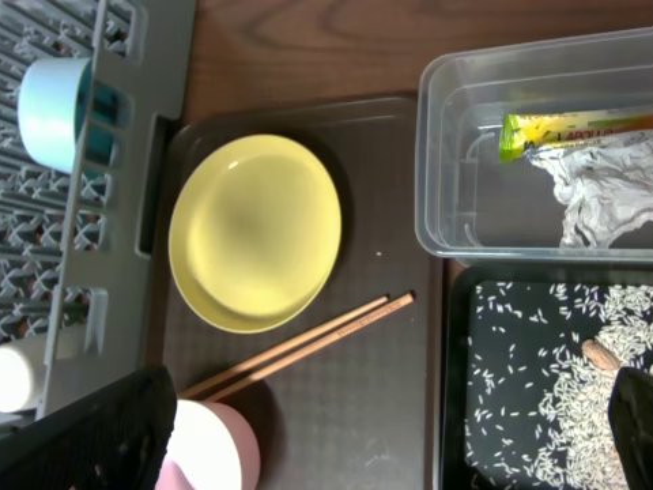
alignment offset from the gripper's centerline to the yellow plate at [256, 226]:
left: 13 centimetres / down: 9 centimetres
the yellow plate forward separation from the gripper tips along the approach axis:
32 centimetres
